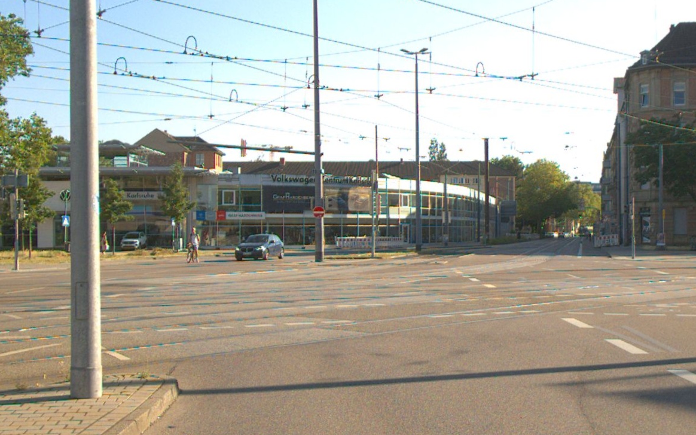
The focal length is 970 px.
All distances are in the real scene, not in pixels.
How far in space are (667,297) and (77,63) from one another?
1666 cm

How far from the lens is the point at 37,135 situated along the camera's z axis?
241 ft

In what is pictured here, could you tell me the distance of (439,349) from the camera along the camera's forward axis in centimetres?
1292

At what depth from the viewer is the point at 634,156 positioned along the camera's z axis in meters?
76.5

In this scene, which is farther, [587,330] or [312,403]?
[587,330]

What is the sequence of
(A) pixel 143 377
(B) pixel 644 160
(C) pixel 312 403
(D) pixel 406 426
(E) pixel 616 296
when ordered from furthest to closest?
(B) pixel 644 160 > (E) pixel 616 296 > (A) pixel 143 377 > (C) pixel 312 403 > (D) pixel 406 426

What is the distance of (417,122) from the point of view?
71641mm

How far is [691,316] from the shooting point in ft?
57.6

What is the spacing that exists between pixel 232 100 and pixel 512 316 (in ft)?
48.9

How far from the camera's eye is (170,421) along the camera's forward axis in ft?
26.3

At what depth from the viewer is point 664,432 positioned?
771cm

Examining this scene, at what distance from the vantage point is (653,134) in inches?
2974

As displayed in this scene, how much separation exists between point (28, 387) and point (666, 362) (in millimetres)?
7507

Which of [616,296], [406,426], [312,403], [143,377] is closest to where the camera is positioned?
[406,426]

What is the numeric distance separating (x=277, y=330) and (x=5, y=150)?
59944 mm

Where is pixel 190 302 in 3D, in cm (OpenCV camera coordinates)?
(-347, 180, 2172)

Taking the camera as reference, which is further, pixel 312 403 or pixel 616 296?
pixel 616 296

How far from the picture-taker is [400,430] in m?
7.79

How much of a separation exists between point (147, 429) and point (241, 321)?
9561mm

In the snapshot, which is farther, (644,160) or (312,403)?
(644,160)

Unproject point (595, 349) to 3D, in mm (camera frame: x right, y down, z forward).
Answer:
(3418, 1740, 13106)

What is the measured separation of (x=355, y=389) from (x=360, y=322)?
678 cm

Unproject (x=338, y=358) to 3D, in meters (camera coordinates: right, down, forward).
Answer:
(-0.11, 1.66, 11.95)
